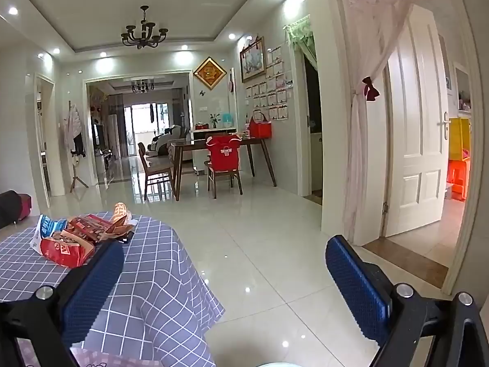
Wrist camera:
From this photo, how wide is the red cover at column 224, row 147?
About 0.34 meters
